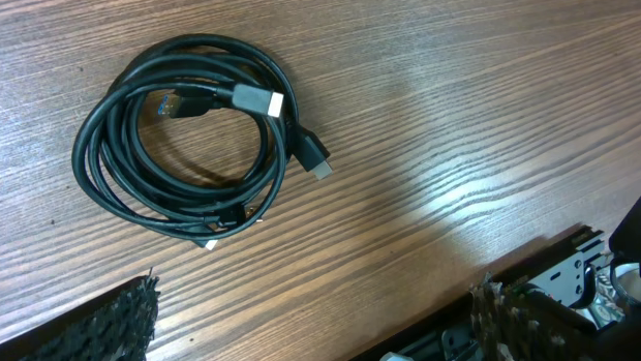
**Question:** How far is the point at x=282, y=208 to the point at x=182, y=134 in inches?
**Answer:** 3.7 in

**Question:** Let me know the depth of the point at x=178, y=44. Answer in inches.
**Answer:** 8.2 in

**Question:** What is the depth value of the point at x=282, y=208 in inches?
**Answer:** 10.7 in

